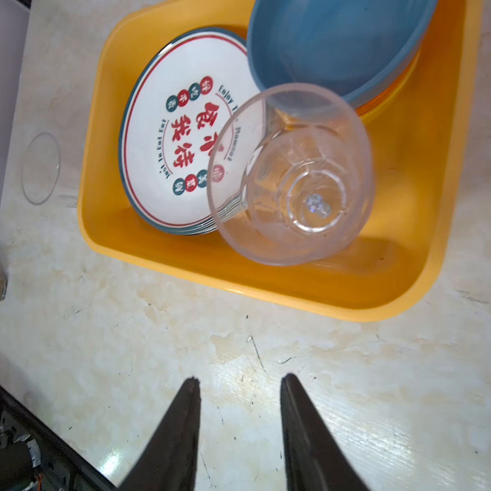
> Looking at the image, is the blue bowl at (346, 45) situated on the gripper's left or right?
From what I can see, right.
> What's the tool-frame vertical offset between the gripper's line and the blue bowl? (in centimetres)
Should be 11.1 cm up.
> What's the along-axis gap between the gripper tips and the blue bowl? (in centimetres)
17.2 cm ahead.
